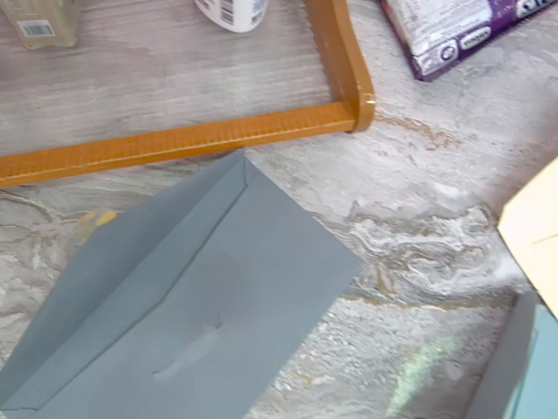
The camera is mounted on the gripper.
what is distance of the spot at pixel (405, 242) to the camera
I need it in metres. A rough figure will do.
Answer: 0.28 m
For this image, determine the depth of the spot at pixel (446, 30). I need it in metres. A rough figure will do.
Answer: 0.32 m
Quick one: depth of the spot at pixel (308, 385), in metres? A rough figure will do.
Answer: 0.24 m
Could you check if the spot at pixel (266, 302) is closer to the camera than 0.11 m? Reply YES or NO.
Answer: NO
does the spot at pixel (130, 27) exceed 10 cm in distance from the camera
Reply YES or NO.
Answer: YES
